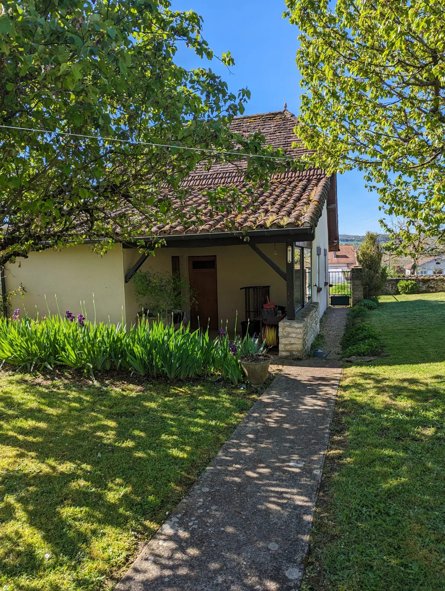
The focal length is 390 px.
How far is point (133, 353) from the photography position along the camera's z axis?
688 centimetres

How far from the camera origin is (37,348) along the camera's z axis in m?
7.30

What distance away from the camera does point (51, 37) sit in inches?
122

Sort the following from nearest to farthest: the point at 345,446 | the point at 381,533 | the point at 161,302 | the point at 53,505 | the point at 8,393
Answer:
1. the point at 381,533
2. the point at 53,505
3. the point at 345,446
4. the point at 8,393
5. the point at 161,302

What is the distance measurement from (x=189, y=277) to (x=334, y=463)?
9.52 meters

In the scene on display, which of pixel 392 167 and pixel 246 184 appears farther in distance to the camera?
pixel 246 184

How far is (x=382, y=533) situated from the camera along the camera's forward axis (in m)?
2.83

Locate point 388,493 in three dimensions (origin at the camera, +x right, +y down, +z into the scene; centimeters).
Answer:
(141, 168, 330)

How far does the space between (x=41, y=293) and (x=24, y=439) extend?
6914 millimetres

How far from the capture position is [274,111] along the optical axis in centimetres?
1376

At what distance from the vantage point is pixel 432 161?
6695 millimetres

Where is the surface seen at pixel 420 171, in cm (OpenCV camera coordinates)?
(364, -229, 716)

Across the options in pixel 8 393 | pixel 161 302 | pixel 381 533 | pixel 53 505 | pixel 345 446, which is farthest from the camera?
pixel 161 302

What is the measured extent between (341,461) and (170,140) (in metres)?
4.08

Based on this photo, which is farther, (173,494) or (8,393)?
(8,393)

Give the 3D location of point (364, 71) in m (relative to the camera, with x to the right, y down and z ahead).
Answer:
(2.34, -3.68, 6.40)

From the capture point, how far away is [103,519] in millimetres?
3117

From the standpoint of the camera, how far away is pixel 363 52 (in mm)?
6539

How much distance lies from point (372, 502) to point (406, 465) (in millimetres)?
753

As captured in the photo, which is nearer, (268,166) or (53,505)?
(53,505)

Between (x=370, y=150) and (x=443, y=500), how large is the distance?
5.79 m

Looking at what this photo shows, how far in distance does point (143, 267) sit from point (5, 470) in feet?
25.1

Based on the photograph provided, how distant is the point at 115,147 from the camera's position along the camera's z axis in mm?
4367
